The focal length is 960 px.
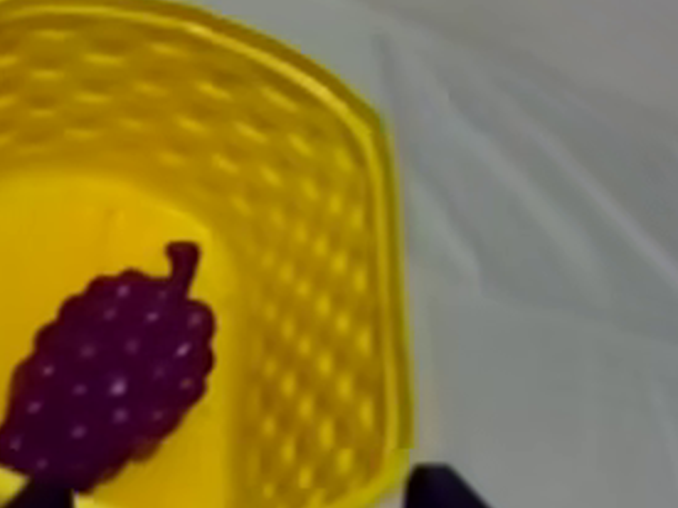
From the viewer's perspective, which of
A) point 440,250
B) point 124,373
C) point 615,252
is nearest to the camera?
point 124,373

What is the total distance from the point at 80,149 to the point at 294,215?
0.10 meters

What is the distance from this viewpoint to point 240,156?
1.409 feet

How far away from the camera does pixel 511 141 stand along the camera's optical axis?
597 mm

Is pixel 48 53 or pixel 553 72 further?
pixel 553 72

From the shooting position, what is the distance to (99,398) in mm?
336

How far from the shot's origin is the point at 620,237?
1.946ft

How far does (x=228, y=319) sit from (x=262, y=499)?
99 mm

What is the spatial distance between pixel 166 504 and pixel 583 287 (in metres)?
0.29

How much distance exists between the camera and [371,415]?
0.33m

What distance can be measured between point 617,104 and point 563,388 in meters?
0.28

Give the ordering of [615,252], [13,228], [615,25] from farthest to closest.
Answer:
[615,25] → [615,252] → [13,228]

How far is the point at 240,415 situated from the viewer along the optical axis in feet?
1.32

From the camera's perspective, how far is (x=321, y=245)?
1.324ft

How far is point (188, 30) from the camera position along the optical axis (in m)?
0.39

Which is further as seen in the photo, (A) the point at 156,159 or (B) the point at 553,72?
(B) the point at 553,72

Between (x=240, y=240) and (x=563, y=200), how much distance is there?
0.24 metres

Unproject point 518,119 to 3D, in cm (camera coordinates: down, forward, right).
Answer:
(-8.8, 61.5, 11.7)

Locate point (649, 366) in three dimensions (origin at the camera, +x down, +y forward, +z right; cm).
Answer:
(6.5, 54.0, 18.2)

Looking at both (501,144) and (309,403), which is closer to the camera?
(309,403)

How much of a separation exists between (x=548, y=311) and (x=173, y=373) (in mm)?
249

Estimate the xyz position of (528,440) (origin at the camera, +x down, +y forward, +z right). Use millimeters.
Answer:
(93, 469, 96)

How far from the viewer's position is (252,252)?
44.1cm
